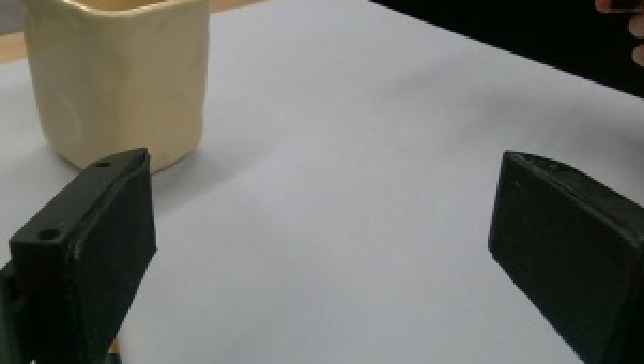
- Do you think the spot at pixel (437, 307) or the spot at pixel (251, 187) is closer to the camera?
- The spot at pixel (437, 307) is nearer the lens.
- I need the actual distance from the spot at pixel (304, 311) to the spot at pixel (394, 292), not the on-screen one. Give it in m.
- It's about 0.054 m.
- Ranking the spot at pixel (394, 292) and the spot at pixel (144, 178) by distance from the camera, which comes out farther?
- The farther one is the spot at pixel (394, 292).
